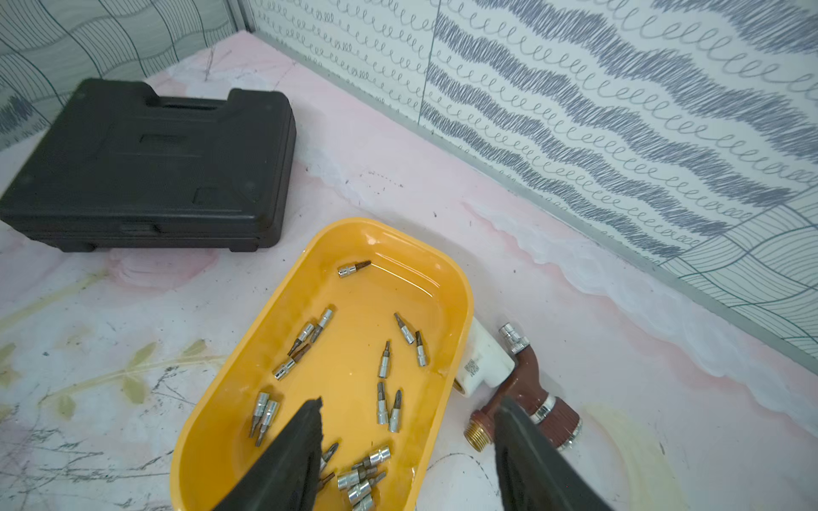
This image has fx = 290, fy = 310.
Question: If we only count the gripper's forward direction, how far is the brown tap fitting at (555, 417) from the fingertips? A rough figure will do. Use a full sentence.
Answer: Depth-wise, along the approach, the brown tap fitting at (555, 417) lies in front of the fingers by 4 in.

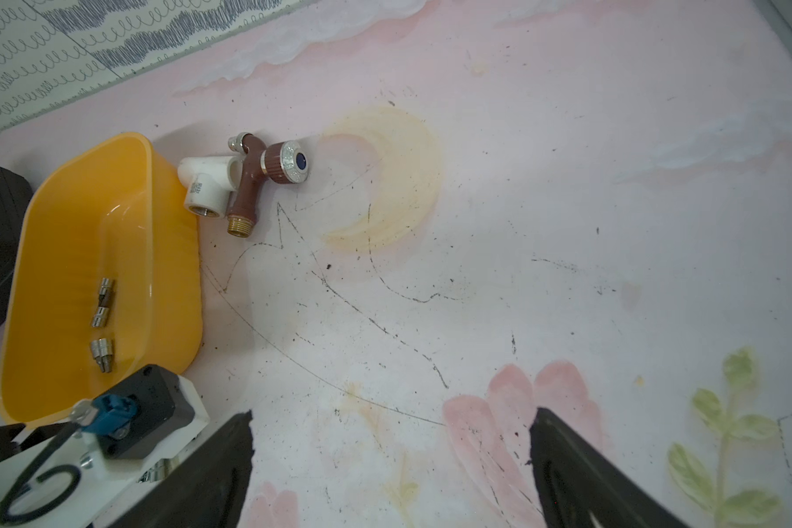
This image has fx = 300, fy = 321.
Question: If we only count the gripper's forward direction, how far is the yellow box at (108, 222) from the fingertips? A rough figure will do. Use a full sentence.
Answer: Depth-wise, along the approach, the yellow box at (108, 222) lies in front of the fingers by 11 in.

